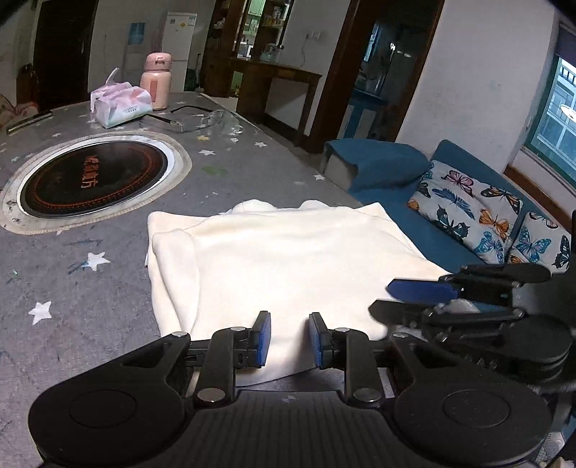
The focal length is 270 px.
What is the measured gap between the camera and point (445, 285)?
178mm

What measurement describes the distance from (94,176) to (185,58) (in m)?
4.281

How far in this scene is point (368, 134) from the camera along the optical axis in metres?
3.075

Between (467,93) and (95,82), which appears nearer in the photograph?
(467,93)

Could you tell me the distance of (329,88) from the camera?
2.016 m

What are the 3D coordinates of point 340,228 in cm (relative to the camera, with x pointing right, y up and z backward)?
(5.1, 2.6, -27.1)

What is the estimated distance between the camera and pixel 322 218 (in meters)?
0.269

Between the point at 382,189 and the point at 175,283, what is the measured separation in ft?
4.076

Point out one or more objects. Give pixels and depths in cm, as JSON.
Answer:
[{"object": "white sweater", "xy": [288, 252], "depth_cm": 21.9}]

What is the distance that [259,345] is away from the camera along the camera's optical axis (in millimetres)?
106

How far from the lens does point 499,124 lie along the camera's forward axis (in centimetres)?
109.3

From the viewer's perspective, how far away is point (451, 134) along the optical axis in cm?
135.9

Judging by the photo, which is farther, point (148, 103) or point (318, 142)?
point (318, 142)

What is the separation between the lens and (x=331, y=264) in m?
0.219

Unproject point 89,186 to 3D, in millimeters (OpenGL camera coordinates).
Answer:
(-255, 85, -262)

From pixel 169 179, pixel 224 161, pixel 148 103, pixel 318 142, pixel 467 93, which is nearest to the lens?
pixel 169 179

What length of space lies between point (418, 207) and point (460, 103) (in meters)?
0.863

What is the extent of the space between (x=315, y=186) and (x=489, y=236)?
3.794 feet
